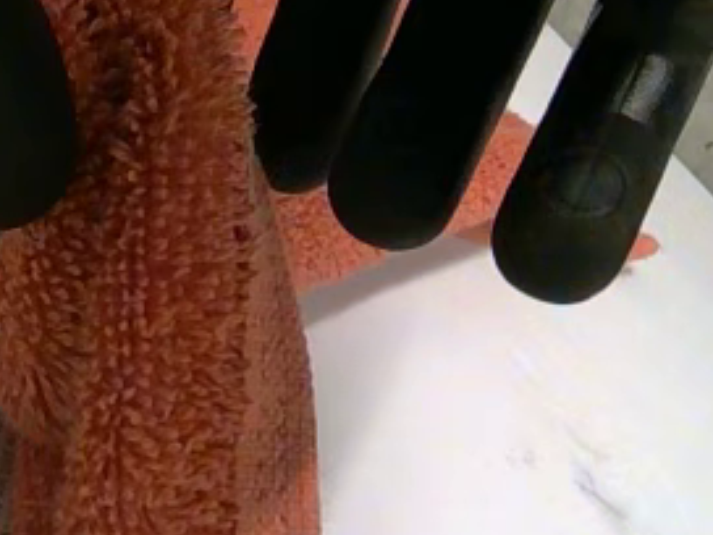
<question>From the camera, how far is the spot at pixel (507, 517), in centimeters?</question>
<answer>24.2 centimeters or so.</answer>
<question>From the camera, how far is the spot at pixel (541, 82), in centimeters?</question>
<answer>52.3 centimeters or so.</answer>
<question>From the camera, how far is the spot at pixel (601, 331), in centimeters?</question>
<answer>35.3 centimeters or so.</answer>
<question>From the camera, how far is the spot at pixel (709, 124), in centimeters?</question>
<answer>61.6 centimeters or so.</answer>
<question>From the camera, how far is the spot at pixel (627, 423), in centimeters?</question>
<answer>32.0 centimeters or so.</answer>
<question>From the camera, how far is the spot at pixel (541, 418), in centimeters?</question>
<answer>28.4 centimeters or so.</answer>
